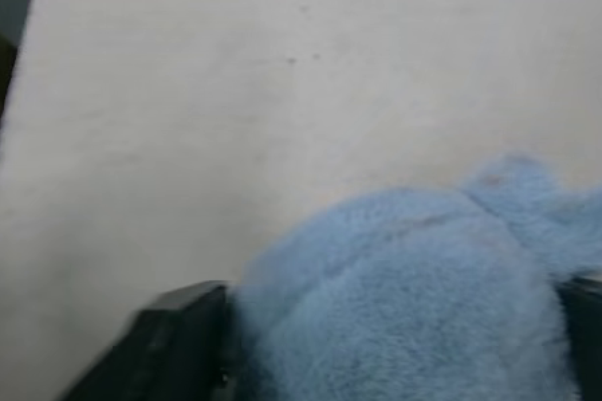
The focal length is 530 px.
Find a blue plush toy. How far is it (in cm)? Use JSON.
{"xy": [408, 346], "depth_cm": 8.2}
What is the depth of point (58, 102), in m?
0.148
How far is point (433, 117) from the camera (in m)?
0.140
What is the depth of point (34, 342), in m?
0.119
